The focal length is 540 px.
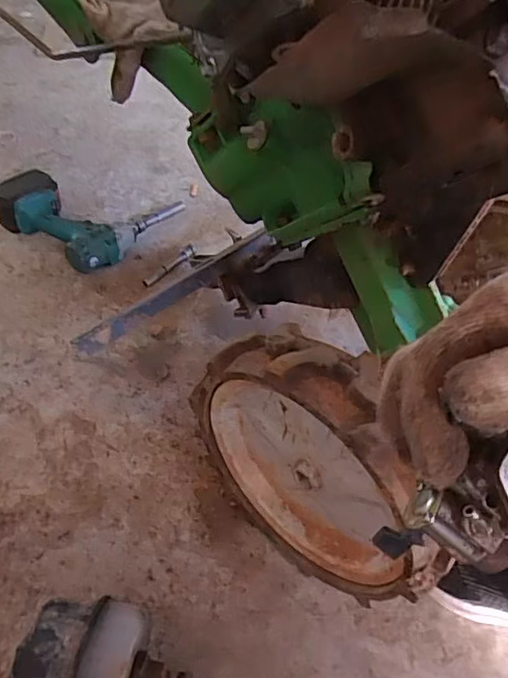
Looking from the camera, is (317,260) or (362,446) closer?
(362,446)

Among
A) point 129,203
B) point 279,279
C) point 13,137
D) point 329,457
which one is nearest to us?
point 329,457

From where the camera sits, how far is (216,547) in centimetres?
64.8

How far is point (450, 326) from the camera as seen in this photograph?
0.218 metres

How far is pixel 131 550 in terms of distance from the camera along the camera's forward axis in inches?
25.22

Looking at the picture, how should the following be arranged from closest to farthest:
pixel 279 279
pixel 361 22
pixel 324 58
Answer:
pixel 361 22 < pixel 324 58 < pixel 279 279

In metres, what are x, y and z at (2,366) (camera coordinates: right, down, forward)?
(-0.386, 0.045, 0.838)

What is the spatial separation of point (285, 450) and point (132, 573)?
0.799 feet

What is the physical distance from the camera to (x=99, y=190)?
1182 mm

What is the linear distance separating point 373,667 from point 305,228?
484 millimetres

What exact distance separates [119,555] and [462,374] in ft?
1.848

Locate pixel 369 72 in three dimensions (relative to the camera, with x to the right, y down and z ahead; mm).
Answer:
(70, -158, 338)

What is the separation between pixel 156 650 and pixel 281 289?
1.570ft

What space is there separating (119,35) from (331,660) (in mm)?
749

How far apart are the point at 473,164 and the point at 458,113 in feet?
0.117

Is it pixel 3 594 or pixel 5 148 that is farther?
pixel 5 148

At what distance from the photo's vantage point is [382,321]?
64.3 centimetres

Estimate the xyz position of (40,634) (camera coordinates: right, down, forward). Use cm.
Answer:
(-19.0, 26.5, 46.3)

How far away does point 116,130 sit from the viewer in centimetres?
136.8

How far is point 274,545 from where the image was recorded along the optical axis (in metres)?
0.649

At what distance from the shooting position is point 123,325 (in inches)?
27.14

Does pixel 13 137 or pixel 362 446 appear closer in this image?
pixel 362 446

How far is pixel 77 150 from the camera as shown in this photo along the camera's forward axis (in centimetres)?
129.2
